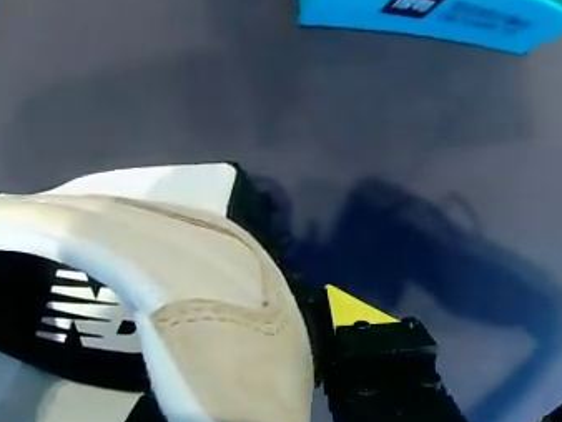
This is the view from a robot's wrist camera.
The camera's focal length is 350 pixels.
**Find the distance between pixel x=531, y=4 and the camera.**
261 mm

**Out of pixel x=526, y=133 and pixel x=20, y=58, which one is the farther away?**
Pixel x=526, y=133

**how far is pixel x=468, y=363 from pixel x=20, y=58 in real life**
648 mm

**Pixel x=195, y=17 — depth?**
317 mm

